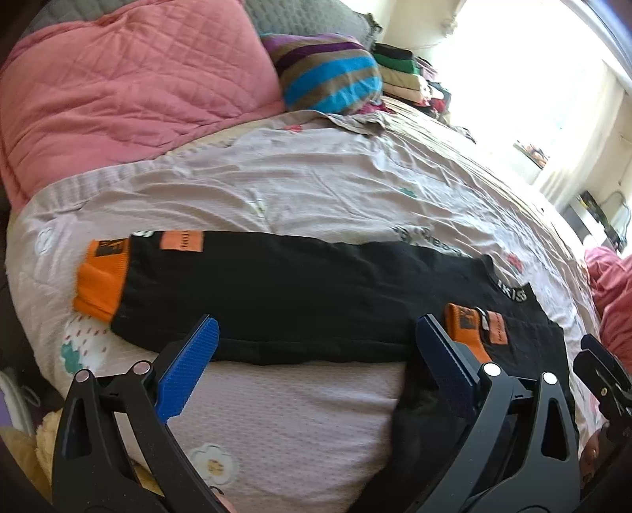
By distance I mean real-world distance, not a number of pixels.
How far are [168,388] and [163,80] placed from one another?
478 millimetres

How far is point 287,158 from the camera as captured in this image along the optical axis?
1.225 ft

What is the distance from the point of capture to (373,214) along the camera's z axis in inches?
13.52

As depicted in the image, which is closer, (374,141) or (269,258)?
(269,258)

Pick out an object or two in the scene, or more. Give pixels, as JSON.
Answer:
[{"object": "pink pillow", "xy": [126, 91]}]

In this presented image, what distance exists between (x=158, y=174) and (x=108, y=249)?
142 mm

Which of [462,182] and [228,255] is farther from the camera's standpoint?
[462,182]

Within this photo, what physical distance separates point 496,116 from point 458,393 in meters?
3.037

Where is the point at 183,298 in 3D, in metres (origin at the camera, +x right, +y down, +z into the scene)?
(-0.107, 0.038, 0.174)

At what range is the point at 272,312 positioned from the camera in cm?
19.0

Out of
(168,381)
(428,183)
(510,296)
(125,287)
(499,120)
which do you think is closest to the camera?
(168,381)

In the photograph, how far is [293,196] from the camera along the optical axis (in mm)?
318

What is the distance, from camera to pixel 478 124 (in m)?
1.970

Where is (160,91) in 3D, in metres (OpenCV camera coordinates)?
(-0.271, -0.282, 0.292)

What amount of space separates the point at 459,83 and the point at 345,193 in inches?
107.03

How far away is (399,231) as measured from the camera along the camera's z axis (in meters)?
0.322

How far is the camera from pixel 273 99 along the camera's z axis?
0.539 meters

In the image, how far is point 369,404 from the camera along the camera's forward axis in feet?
0.520
